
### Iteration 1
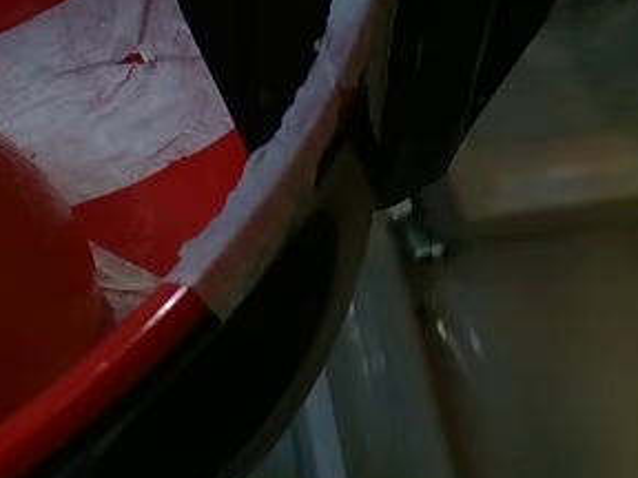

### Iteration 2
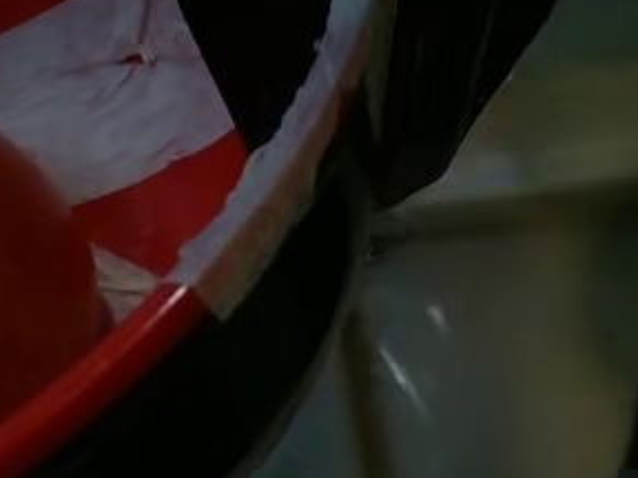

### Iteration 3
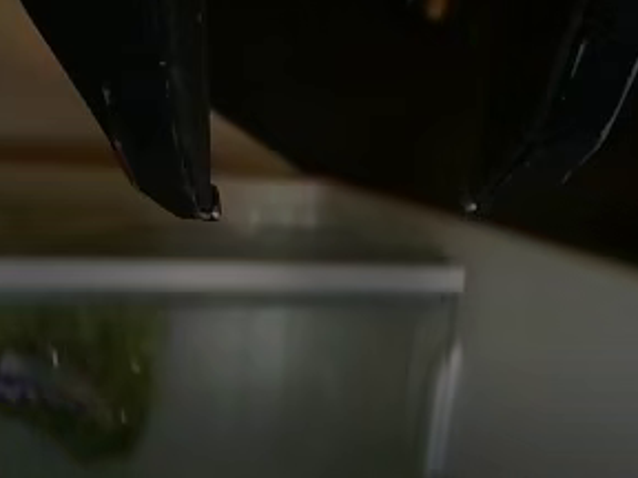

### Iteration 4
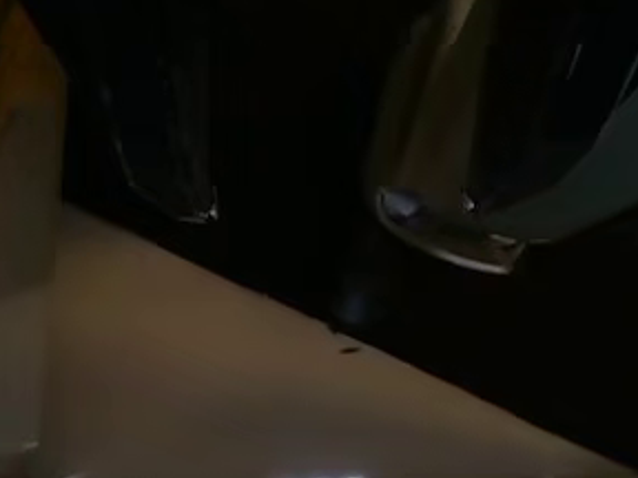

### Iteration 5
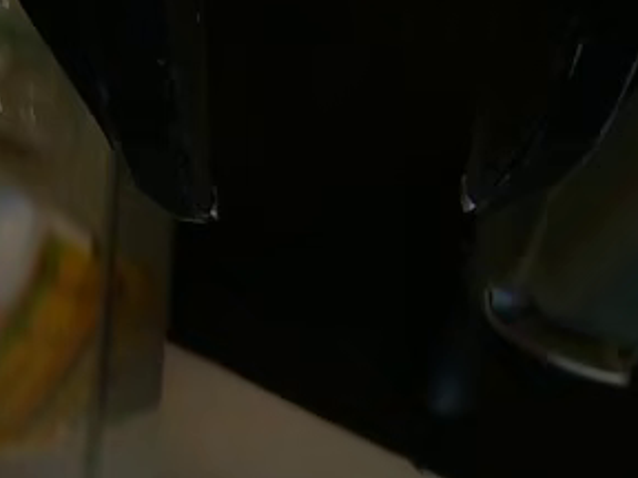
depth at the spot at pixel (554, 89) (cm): 8.6
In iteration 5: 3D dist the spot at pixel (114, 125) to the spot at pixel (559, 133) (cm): 4.3
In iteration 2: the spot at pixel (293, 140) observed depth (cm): 6.0
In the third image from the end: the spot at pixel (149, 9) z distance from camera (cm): 7.5
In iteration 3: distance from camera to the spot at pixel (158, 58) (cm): 7.9
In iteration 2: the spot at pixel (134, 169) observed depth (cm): 12.4
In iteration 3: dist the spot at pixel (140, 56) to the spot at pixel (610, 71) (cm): 4.2
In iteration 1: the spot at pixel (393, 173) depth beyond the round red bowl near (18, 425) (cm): 2.6
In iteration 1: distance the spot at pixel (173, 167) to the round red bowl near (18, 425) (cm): 7.8
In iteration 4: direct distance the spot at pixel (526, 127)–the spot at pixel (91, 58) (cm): 4.4
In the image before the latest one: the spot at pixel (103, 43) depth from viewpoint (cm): 7.3
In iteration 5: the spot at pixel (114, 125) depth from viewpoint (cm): 8.5
